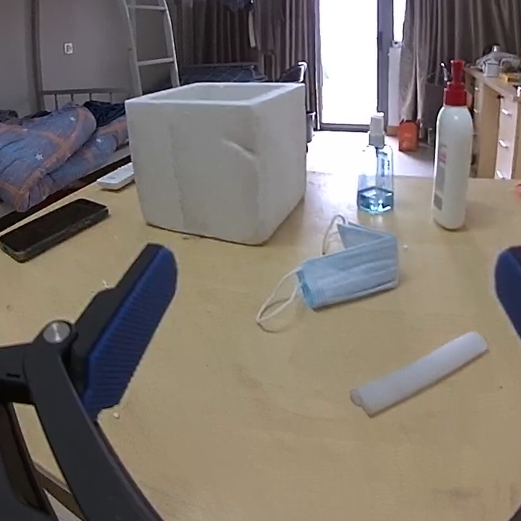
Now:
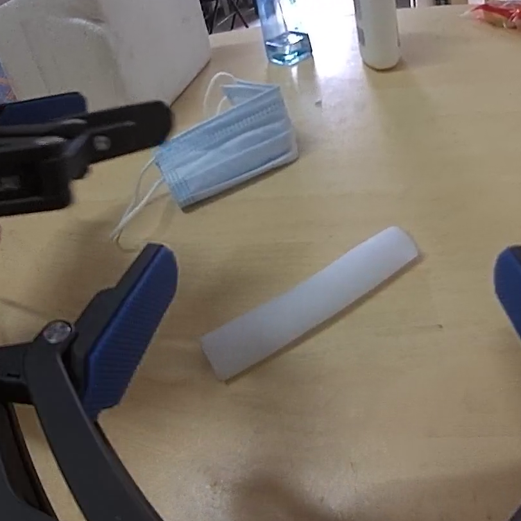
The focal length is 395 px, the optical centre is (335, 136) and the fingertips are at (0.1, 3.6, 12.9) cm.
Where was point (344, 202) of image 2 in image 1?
[434, 318]
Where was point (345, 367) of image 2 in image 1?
[448, 408]
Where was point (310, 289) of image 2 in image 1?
[426, 364]
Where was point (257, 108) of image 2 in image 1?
[379, 248]
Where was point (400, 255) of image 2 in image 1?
[477, 347]
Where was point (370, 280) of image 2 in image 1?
[460, 360]
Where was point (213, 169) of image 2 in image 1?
[343, 284]
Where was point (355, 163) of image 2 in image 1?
[438, 294]
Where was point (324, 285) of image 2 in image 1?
[430, 362]
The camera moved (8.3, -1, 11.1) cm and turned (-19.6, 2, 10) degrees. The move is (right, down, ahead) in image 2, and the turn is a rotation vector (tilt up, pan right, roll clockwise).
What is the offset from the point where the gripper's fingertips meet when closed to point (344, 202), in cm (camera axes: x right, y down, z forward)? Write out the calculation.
In image 1: (434, 318)
Lens distortion: too large to triangulate
Depth ≈ 22.0 cm
Right of the camera = (x − centre x) × depth ÷ focal length = (344 − 335) × 22.0 ÷ 395 = 0.5 cm
Down from the camera = (y − centre y) × depth ÷ focal length = (202 − 136) × 22.0 ÷ 395 = 3.7 cm
From the fingertips = (right, down, depth) − fingertips = (0.5, 3.7, 22.0) − (0.1, 3.6, 12.9) = (0.4, 0.1, 9.1) cm
Is that point where the fingertips would close? no
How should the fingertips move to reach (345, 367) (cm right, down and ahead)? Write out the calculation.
In image 1: (448, 408)
Lens distortion: too large to triangulate
Depth ≈ 13.9 cm
Right of the camera ≈ 0.4 cm
Down from the camera ≈ 9.3 cm
From the fingertips = (right, down, depth) − fingertips = (0.4, 9.3, 13.9) − (0.1, 3.6, 12.9) = (0.3, 5.7, 1.0) cm
Is that point where the fingertips would close? no
